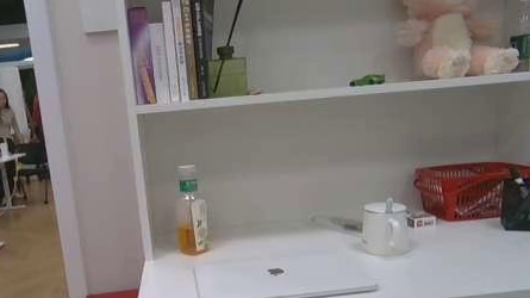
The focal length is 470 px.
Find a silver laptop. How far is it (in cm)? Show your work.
Location: (226, 284)
Edge pixels: (197, 287), (361, 270)
Apparent span = √((361 − 197)² + (287 − 270)²) = 165 px
True span ≈ 31.1 cm
Depth = focal length × true span ÷ apparent span = 470 × 31.1 ÷ 165 = 88.6 cm
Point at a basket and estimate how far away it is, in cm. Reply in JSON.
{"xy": [460, 192], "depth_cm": 112.7}
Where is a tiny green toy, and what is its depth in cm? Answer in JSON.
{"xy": [373, 79], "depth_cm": 106.0}
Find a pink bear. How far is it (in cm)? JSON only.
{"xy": [444, 31], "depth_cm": 109.8}
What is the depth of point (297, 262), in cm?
94.5
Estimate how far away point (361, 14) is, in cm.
118.9
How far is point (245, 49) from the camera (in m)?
1.20
